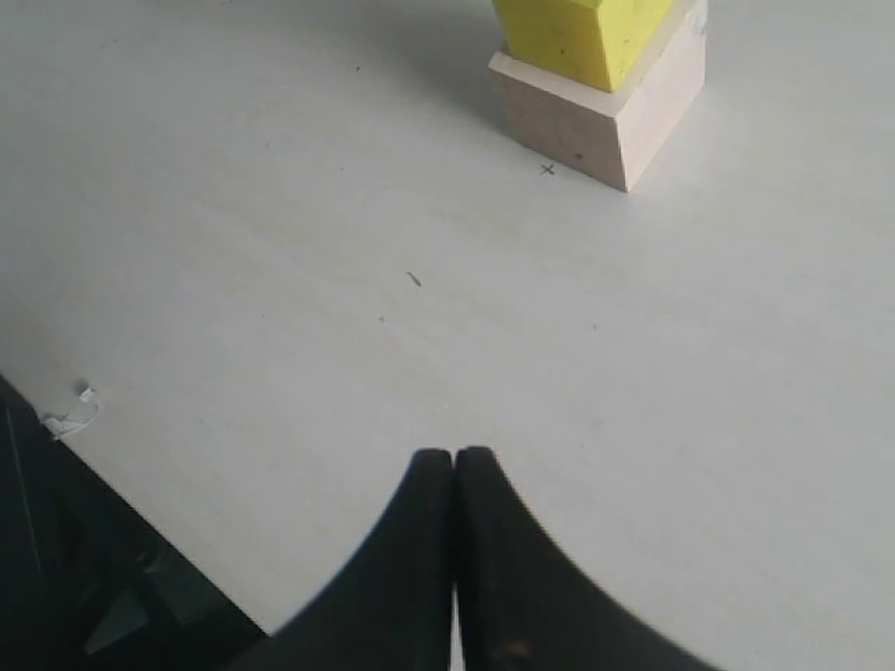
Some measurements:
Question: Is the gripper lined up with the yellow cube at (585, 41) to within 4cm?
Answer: no

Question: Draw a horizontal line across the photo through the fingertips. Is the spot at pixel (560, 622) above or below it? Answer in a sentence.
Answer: In the photo, the spot at pixel (560, 622) is below the fingertips.

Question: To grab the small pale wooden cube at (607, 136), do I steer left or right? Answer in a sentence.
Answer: Horizontally, the small pale wooden cube at (607, 136) is offset from the gripper to the right.

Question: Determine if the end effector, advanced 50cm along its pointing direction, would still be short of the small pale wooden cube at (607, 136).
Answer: no

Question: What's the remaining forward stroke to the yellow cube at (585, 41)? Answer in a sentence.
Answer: Measured along the approach axis, the fingertips are short of the yellow cube at (585, 41) by 23.3cm.

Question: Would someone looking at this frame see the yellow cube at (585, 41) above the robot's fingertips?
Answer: Yes.

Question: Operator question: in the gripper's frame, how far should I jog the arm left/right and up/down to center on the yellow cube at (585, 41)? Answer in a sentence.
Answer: In the gripper's frame, pointing the fingers straight at the yellow cube at (585, 41) calls for a shift of 6.4cm to the right and 7.8cm up.

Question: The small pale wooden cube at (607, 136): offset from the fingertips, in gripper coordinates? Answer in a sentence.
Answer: The TCP reaches the small pale wooden cube at (607, 136) after a tool-frame translation of 8.5cm to the right, 3.3cm up and 26.4cm forward.

